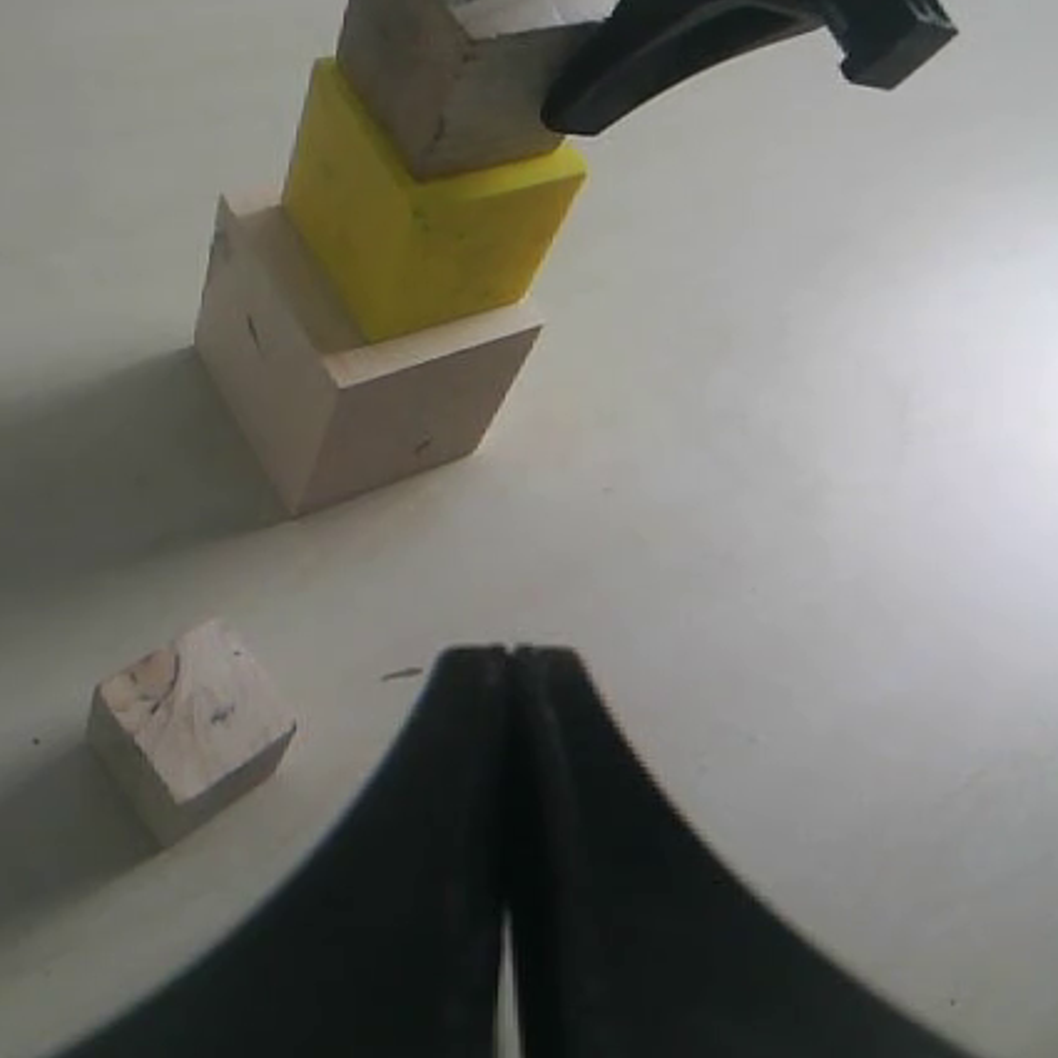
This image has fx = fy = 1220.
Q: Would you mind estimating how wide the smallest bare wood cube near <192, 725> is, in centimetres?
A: 5.0
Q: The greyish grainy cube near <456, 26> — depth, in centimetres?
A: 29.3
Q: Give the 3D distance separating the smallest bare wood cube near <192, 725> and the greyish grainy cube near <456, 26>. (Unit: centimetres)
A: 19.3
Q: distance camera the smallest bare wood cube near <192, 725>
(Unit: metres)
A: 0.328
